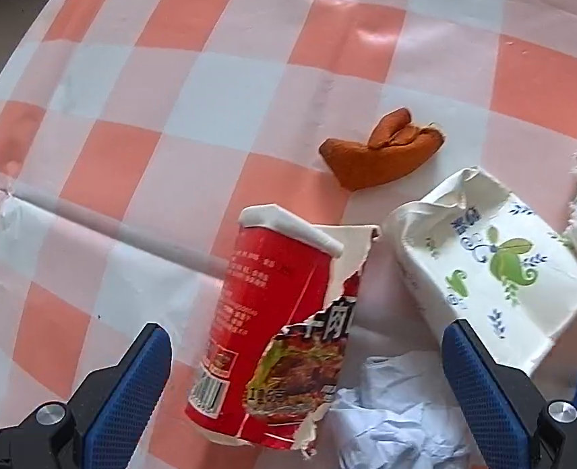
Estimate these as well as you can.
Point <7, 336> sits 22cm from the camera.
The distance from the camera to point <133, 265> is 21cm.
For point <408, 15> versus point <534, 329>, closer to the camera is point <534, 329>.
